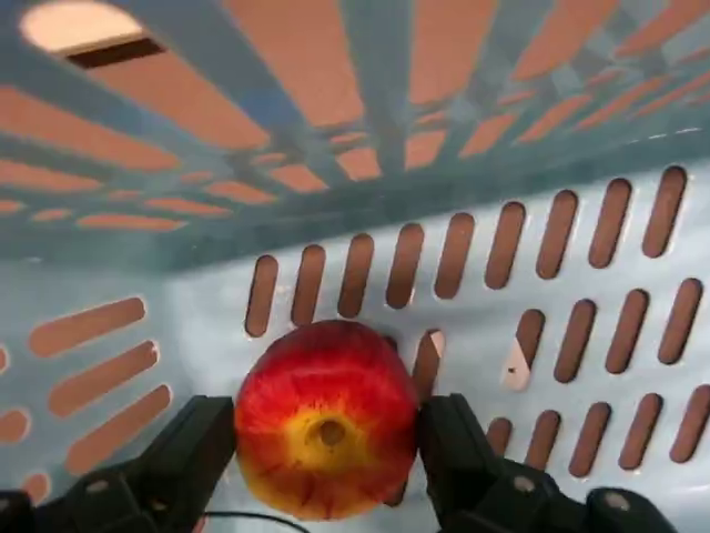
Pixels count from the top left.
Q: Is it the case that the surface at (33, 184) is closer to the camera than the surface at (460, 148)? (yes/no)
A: Yes
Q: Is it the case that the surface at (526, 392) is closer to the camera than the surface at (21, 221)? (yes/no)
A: No
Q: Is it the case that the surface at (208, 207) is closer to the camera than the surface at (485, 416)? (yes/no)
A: Yes
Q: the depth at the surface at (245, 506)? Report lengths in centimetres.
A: Approximately 20 centimeters
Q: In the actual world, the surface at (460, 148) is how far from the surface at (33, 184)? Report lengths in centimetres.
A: Approximately 11 centimeters
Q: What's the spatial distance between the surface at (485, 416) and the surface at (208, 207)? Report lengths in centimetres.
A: Approximately 15 centimeters
